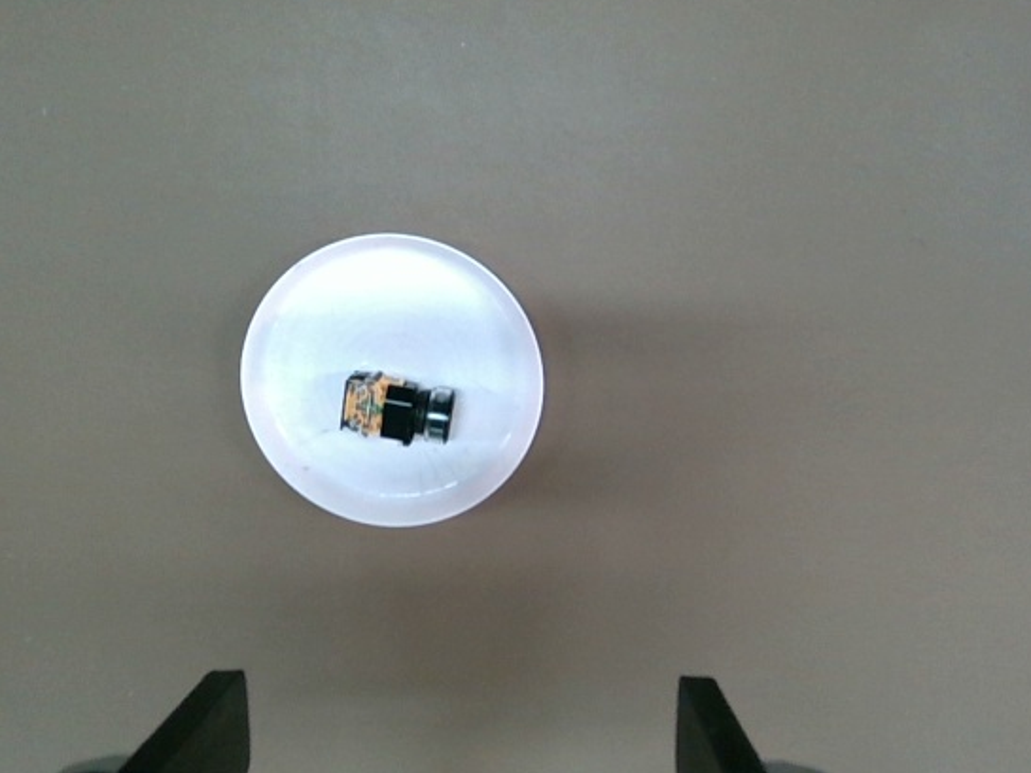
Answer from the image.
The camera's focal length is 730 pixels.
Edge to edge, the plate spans 18.5 centimetres.
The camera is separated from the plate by 45.3 centimetres.
